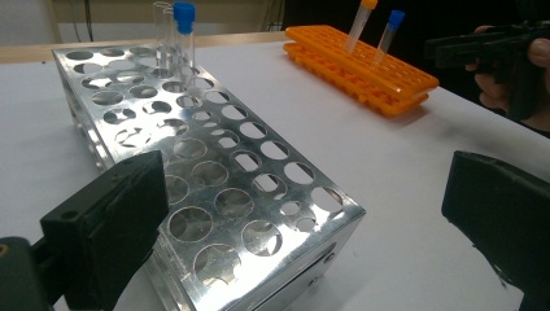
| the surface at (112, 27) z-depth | 138.7 cm. |
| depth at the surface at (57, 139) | 25.1 cm. |
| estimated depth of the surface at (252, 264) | 12.0 cm. |
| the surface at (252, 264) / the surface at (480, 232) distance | 8.3 cm. |
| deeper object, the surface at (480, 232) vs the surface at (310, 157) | The surface at (310, 157). |
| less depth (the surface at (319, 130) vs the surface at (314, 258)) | The surface at (314, 258). |
